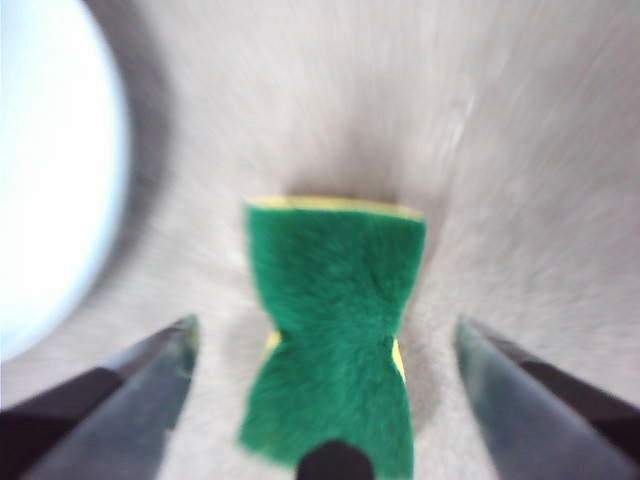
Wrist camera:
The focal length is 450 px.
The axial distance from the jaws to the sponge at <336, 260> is 32 mm.
